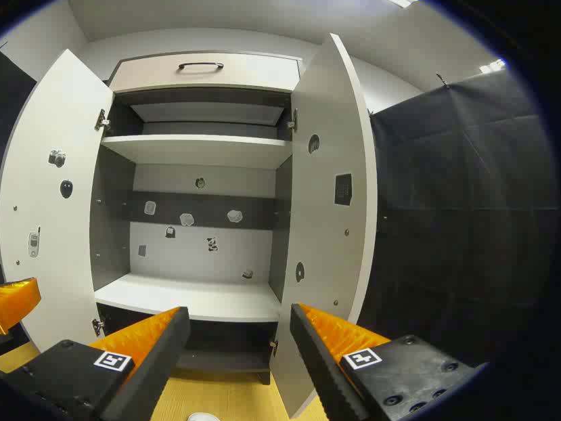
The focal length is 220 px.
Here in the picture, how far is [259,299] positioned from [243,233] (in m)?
0.262

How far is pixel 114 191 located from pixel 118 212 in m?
0.080

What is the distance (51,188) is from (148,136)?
10.45 inches

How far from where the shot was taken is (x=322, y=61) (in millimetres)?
290

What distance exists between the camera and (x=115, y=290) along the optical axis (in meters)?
0.427

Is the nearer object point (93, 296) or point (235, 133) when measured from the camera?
point (93, 296)

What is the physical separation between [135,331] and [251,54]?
2.209ft

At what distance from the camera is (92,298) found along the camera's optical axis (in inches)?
13.02

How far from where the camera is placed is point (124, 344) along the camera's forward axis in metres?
0.071

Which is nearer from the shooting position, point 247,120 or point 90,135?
point 90,135

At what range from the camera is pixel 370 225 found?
0.702 ft

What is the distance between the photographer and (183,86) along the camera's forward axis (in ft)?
1.336

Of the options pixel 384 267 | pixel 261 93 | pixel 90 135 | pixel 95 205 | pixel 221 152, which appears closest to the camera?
pixel 90 135

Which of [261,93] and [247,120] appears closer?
[261,93]

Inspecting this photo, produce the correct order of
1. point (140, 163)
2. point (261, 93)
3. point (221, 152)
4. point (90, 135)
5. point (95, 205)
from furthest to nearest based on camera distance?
point (140, 163)
point (221, 152)
point (261, 93)
point (95, 205)
point (90, 135)

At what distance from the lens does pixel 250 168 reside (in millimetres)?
731

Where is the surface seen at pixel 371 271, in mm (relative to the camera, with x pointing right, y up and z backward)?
(525, -377, -1102)

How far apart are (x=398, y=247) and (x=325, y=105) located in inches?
36.50

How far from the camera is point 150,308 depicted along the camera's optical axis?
382 mm

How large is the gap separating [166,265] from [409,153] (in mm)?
1221

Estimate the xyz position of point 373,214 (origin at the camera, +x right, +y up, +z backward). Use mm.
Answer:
(99, -5, -215)

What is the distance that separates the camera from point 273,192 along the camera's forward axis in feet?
2.439

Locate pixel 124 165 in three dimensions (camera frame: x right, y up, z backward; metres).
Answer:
(-0.475, 0.164, -0.531)
